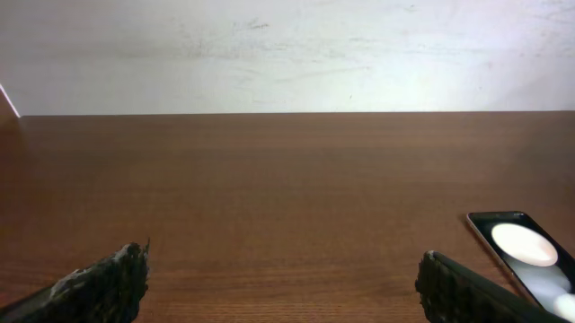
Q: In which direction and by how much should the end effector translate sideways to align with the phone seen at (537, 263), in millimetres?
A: Estimate: 247 mm right.
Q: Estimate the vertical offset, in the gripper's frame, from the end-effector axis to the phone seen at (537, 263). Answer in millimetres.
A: You'd move 143 mm down.
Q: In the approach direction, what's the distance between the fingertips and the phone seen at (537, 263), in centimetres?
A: Roughly 14.2 cm ahead of the tips.
